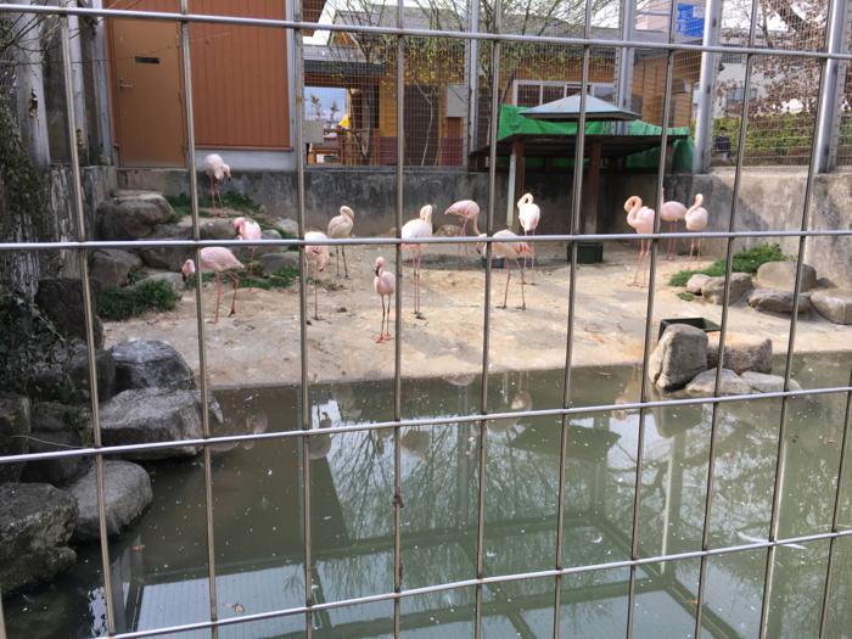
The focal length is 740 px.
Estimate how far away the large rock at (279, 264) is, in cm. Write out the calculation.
Edge pixels: (259, 263), (298, 263)
Physical size ≈ 36.9 cm
Size in pixels = 298 − 259 = 39 px
Distance from the camera = focal length × physical size ÷ size in pixels = 740 × 36.9 ÷ 39 = 700.2 cm
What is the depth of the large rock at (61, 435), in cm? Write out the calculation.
Edge pixels: (57, 402), (57, 485)
Physical size ≈ 33.1 cm
Size in pixels = 485 − 402 = 83 px
Distance from the camera = focal length × physical size ÷ size in pixels = 740 × 33.1 ÷ 83 = 295.1 cm
